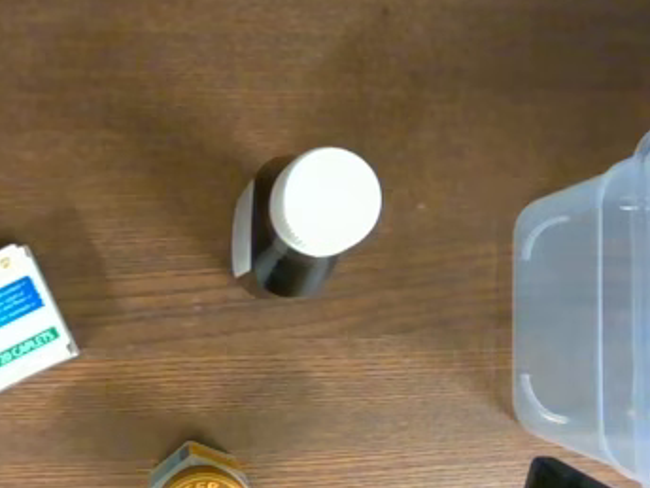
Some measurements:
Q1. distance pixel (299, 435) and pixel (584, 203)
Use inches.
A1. ~6.2 inches.

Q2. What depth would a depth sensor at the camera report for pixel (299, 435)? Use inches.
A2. ~11.0 inches.

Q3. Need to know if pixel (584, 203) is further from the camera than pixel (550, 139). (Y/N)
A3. N.

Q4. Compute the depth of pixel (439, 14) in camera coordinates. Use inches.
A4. ~12.8 inches.

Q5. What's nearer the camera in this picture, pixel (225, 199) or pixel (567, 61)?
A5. Pixel (225, 199).

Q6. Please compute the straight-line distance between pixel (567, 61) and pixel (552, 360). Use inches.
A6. ~6.0 inches.

